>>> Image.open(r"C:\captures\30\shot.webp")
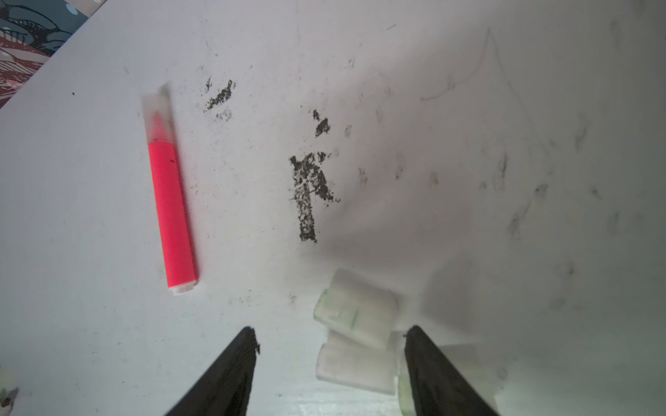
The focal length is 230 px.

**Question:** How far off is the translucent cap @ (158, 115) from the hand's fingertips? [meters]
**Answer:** Distance is 0.184m.

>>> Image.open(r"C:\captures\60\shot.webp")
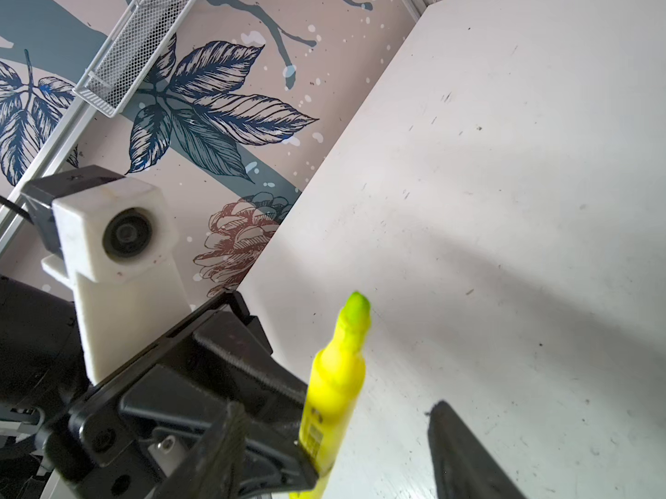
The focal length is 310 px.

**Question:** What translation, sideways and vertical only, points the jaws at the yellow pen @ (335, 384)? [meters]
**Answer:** You'd go 0.000m right and 0.017m up.

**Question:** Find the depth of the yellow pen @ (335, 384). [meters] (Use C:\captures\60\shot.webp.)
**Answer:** Its depth is about 0.083m.

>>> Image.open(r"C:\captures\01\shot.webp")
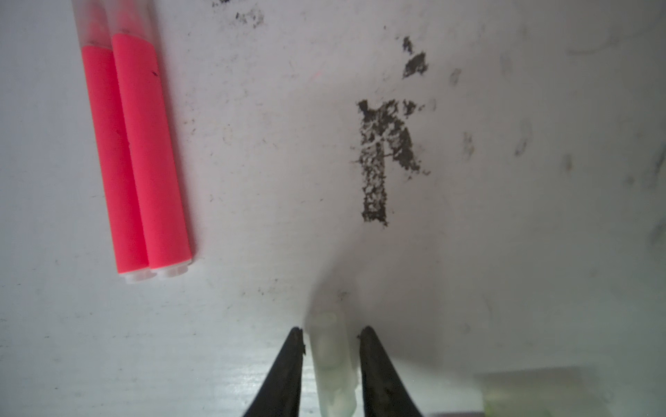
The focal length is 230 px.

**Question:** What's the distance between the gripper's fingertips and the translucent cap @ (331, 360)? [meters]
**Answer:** Approximately 0.015m.

